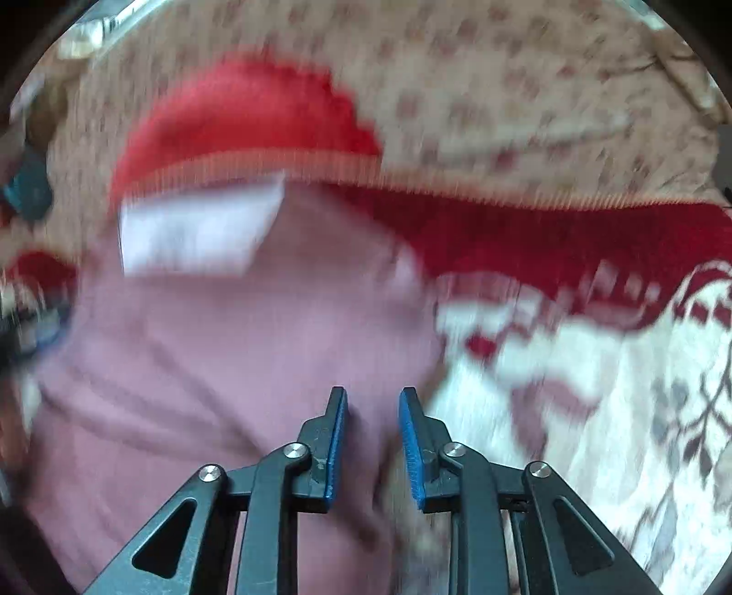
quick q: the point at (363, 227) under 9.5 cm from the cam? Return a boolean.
false
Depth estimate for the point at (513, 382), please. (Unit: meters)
The point at (513, 382) sits about 0.147 m away.
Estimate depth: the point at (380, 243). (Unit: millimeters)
202 mm or so.
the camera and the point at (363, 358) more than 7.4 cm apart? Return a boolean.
true
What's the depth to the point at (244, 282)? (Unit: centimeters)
Somewhere near 18.0 cm.
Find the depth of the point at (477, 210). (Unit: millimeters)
Looks like 215 mm.
